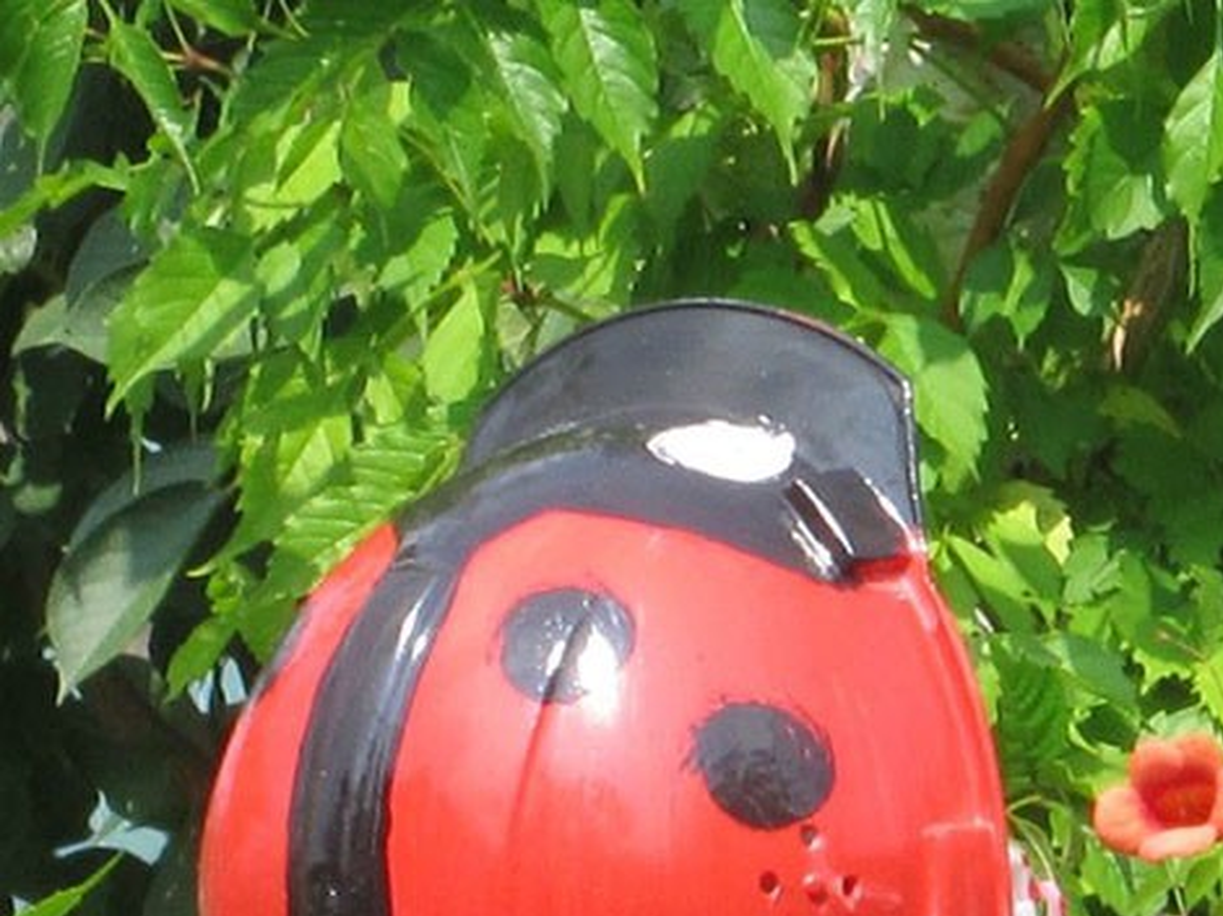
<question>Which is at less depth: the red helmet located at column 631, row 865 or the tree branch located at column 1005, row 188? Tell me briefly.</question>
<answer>It looks like the red helmet is nearer.</answer>
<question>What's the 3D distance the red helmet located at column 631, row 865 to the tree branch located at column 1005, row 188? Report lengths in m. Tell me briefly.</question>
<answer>Around 0.38 meters.</answer>
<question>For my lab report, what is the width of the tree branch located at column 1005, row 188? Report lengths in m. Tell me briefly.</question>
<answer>I'd estimate 0.01 meters.</answer>
